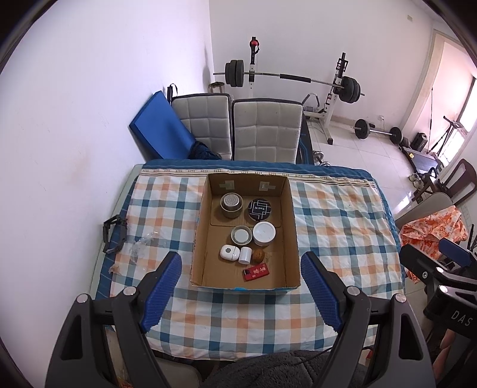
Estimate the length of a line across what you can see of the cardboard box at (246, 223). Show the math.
Real size ≈ 35.9 cm
Opposite edges: (245, 290), (248, 173)
Size in the image = √((248 − 245)² + (290 − 173)²) = 117 px
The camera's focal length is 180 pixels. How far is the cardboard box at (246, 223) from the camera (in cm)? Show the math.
Distance = focal length × real size ÷ size in the image = 180 × 35.9 ÷ 117 = 55.2 cm
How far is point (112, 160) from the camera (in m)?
0.630
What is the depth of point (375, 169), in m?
1.798
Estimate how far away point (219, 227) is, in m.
0.590
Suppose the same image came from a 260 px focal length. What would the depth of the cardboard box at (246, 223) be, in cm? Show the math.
Distance = focal length × real size ÷ size in the image = 260 × 35.9 ÷ 117 = 79.8 cm
